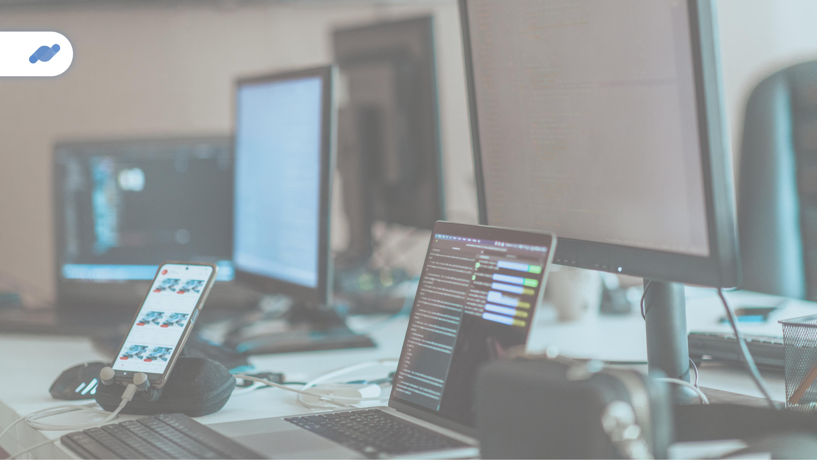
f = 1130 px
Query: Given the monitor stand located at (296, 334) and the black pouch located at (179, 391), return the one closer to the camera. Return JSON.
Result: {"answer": "black pouch"}
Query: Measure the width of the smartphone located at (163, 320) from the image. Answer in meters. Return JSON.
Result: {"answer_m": 0.06}
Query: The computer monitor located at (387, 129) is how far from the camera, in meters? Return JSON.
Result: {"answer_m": 1.82}
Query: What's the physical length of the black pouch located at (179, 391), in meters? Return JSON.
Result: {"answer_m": 0.15}
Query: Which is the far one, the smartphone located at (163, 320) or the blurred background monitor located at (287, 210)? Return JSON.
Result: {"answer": "blurred background monitor"}
